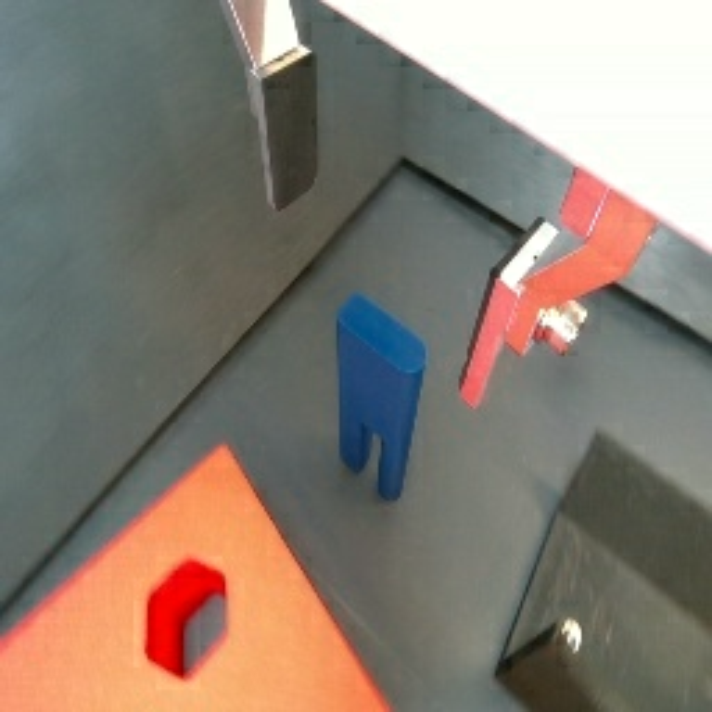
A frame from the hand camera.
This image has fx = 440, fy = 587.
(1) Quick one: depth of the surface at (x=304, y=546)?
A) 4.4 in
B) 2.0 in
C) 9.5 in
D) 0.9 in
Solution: C
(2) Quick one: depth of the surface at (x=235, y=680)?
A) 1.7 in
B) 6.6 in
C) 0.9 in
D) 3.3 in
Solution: B
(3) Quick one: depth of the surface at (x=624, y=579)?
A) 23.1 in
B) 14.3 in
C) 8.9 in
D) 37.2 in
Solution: C
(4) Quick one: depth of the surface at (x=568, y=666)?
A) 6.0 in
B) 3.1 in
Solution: A
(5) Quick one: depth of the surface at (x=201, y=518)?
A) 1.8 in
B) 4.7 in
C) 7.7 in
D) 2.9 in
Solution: C
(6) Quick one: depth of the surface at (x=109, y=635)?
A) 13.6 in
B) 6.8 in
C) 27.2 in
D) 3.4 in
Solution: B
